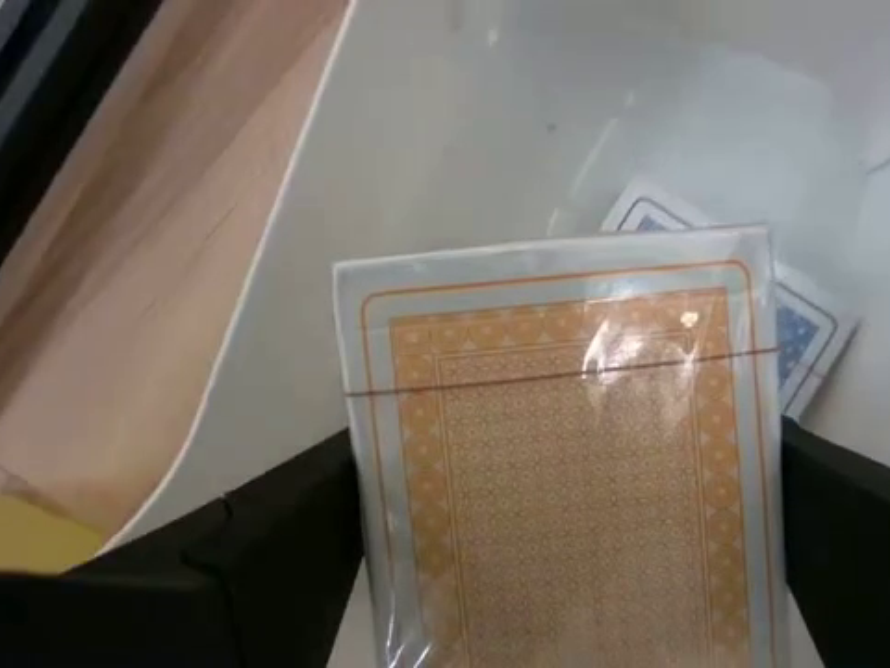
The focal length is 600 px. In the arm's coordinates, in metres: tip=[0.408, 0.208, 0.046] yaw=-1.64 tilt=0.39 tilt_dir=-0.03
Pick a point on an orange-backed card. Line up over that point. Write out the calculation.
Orange-backed card: pixel (570, 472)
Where the gripper would land: (563, 444)
Offset right in the picture: about -0.001 m
Offset up in the picture: about -0.001 m
Picture right, in the arm's axes = (cos(yaw), sin(yaw)) = (cos(-1.64), sin(-1.64)) = (-0.069, -0.998)
Picture up, in the arm's axes = (-sin(yaw), cos(yaw)) = (0.998, -0.069)
Move = offset right * picture right + offset up * picture up = -0.001 * (-0.069, -0.998) + (-0.001) * (0.998, -0.069) = (-0.001, 0.001) m
New position = tip + move = (0.408, 0.208) + (-0.001, 0.001) = (0.407, 0.209) m
Length of the move = sqrt((-0.001)^2 + 0.001^2) = 0.001 m
Already lined up (within 0.02 m)? 0.001 < 0.02, so yes
